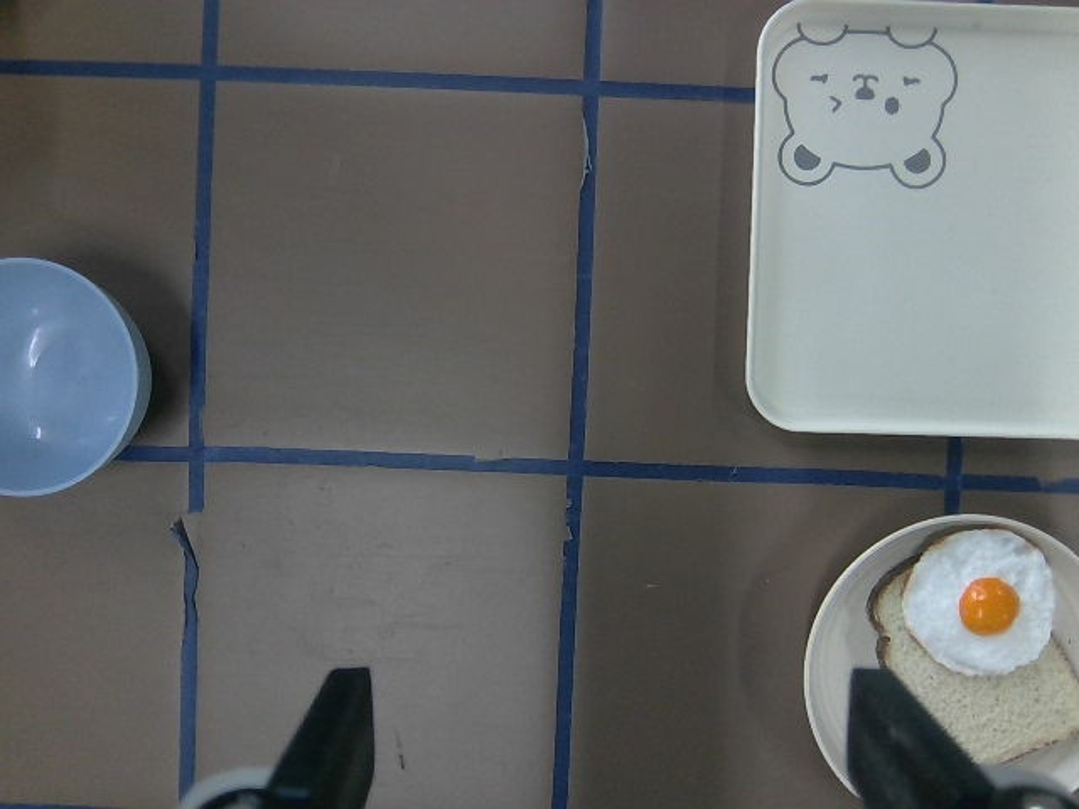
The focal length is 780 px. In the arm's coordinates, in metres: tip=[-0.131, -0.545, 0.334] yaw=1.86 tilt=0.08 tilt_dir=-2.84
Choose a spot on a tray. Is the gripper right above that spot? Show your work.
Tray: pixel (916, 248)
Going straight down, the gripper lands at: (565, 484)
Gap right in the picture ≈ 0.224 m
Gap up in the picture ≈ 0.148 m
Picture right, in the arm's axes = (cos(yaw), sin(yaw)) = (cos(1.86), sin(1.86)) = (-0.285, 0.958)
Picture up, in the arm's axes = (-sin(yaw), cos(yaw)) = (-0.958, -0.285)
Move = gap right * picture right + gap up * picture up = 0.224 * (-0.285, 0.958) + 0.148 * (-0.958, -0.285) = (-0.206, 0.172) m
New position = tip + move = (-0.131, -0.545) + (-0.206, 0.172) = (-0.337, -0.373) m
Distance to move = sqrt((-0.206)^2 + 0.172^2) = 0.268 m
Lined up (within 0.02 m)? 0.268 >= 0.02, so no
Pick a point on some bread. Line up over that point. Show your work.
Bread: pixel (1002, 717)
Going straight down, the gripper lands at: (565, 484)
Gap right in the picture ≈ 0.269 m
Gap up in the picture ≈ -0.142 m
Picture right, in the arm's axes = (cos(yaw), sin(yaw)) = (cos(1.86), sin(1.86)) = (-0.285, 0.958)
Picture up, in the arm's axes = (-sin(yaw), cos(yaw)) = (-0.958, -0.285)
Move = gap right * picture right + gap up * picture up = 0.269 * (-0.285, 0.958) + (-0.142) * (-0.958, -0.285) = (0.059, 0.298) m
New position = tip + move = (-0.131, -0.545) + (0.059, 0.298) = (-0.072, -0.247) m
Distance to move = sqrt(0.059^2 + 0.298^2) = 0.304 m
Lined up already (within 0.02 m)? 0.304 >= 0.02, so no
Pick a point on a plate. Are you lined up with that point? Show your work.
Plate: pixel (840, 644)
Going straight down, the gripper lands at: (565, 484)
Gap right in the picture ≈ 0.173 m
Gap up in the picture ≈ -0.102 m
Picture right, in the arm's axes = (cos(yaw), sin(yaw)) = (cos(1.86), sin(1.86)) = (-0.285, 0.958)
Picture up, in the arm's axes = (-sin(yaw), cos(yaw)) = (-0.958, -0.285)
Move = gap right * picture right + gap up * picture up = 0.173 * (-0.285, 0.958) + (-0.102) * (-0.958, -0.285) = (0.048, 0.195) m
New position = tip + move = (-0.131, -0.545) + (0.048, 0.195) = (-0.083, -0.350) m
Distance to move = sqrt(0.048^2 + 0.195^2) = 0.201 m
Lined up (within 0.02 m)? 0.201 >= 0.02, so no
